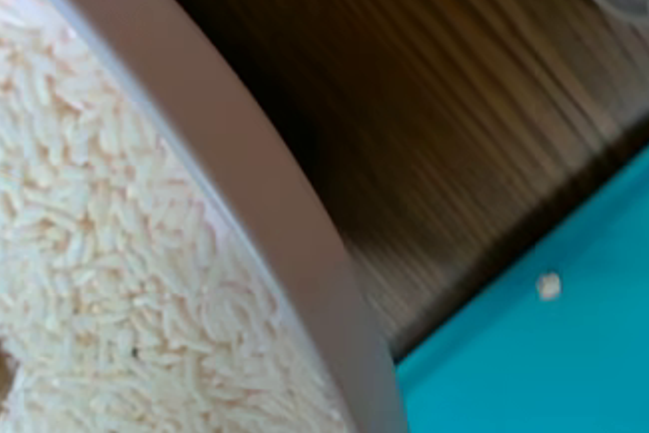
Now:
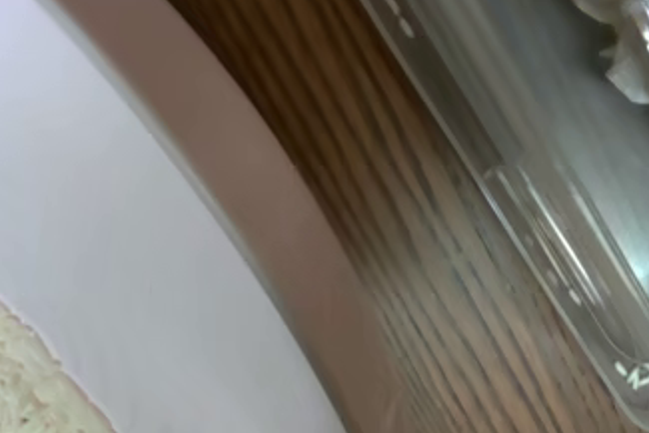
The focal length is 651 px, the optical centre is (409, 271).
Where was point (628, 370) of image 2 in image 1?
out of view
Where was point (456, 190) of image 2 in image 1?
out of view
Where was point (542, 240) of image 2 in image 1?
out of view
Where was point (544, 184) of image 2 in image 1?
out of view
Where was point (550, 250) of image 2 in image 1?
out of view
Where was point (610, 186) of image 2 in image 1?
out of view
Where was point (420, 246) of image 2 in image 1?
out of view
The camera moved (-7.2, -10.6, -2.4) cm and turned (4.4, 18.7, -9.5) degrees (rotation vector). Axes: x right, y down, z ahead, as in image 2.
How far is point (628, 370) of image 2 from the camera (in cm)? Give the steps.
Match in image 1: out of view, so can't triangulate
Depth by eye ≈ 23.2 cm
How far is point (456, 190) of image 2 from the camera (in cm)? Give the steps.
Match in image 1: out of view, so can't triangulate
Depth by eye ≈ 21.4 cm
